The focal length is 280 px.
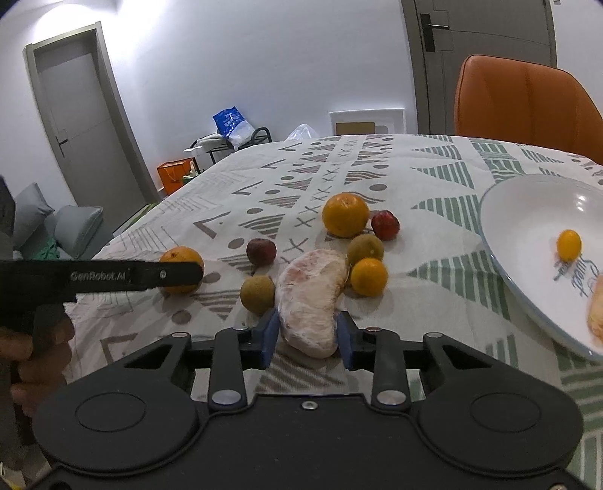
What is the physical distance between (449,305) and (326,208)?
0.13m

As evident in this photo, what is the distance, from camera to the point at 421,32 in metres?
1.11

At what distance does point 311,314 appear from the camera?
0.438 ft

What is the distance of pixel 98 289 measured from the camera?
0.412ft

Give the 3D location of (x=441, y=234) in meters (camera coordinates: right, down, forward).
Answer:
(0.109, -0.012, 0.215)

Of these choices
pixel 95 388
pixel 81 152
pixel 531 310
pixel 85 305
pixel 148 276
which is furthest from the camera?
pixel 81 152

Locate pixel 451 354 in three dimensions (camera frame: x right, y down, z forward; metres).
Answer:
(0.045, 0.034, 0.077)

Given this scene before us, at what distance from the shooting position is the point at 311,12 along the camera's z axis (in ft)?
4.03

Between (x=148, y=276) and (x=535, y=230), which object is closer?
(x=148, y=276)

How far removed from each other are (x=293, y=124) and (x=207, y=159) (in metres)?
0.80

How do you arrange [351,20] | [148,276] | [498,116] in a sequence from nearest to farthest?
[148,276], [498,116], [351,20]

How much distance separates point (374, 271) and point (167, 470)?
16.1 cm

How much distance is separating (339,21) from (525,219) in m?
1.65

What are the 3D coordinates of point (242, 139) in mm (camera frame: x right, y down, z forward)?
(-457, -743, 1771)

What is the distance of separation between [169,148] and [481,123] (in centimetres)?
256.4

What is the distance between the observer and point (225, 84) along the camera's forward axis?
1732 millimetres

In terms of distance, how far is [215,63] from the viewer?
163.4cm

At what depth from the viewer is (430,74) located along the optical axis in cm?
124.9

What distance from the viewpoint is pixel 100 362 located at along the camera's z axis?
0.566 ft

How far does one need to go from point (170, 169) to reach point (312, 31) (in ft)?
5.53

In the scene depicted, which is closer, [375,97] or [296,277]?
[296,277]

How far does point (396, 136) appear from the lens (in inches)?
17.36

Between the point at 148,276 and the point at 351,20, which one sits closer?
the point at 148,276
